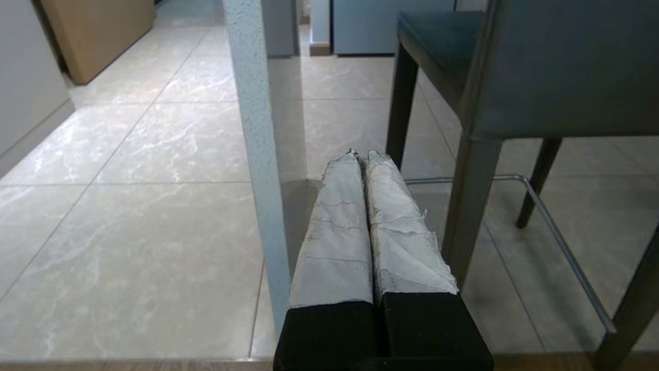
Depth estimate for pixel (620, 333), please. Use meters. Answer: It's about 0.712 m away.
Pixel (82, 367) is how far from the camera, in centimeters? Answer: Roughly 78.2 cm.
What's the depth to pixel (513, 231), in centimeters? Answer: 110.3 cm, roughly.
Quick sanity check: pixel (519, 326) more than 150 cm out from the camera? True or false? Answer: False
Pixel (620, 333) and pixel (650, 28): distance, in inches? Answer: Just about 22.1 in.
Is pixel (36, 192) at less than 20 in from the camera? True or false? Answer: False
